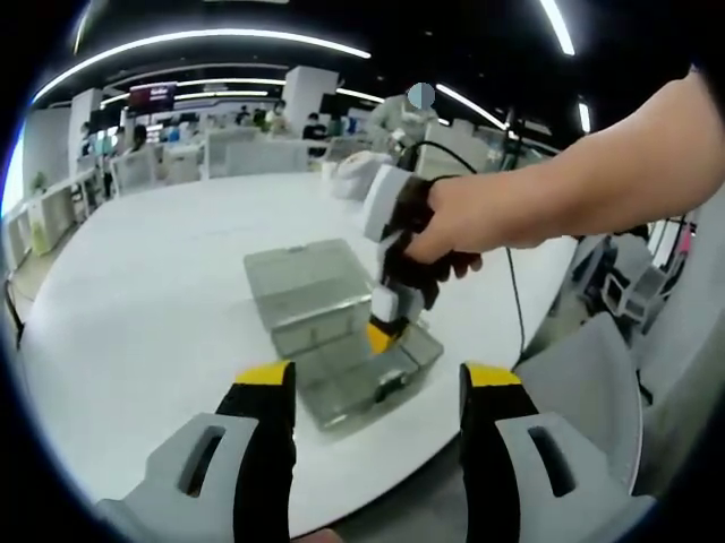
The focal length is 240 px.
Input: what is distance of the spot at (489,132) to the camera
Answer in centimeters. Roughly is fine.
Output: Close to 449 cm.
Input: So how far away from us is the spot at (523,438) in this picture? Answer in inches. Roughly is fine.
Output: It's roughly 2 in from the lens.
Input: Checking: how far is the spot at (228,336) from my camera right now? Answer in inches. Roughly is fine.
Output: 10 in from the camera.
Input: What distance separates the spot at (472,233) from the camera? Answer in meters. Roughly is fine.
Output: Close to 0.15 m.
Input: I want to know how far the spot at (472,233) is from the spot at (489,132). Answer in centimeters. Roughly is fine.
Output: It's about 589 cm.
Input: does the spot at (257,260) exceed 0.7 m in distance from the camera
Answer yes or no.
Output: No
